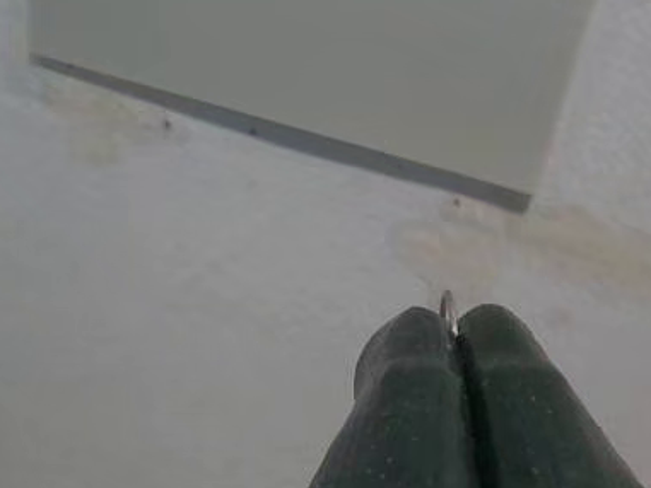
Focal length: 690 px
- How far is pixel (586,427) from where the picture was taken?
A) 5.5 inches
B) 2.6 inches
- B
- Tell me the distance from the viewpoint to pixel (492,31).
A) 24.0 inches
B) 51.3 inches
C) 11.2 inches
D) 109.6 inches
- C
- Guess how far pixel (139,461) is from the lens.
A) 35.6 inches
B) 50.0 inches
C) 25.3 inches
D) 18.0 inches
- D
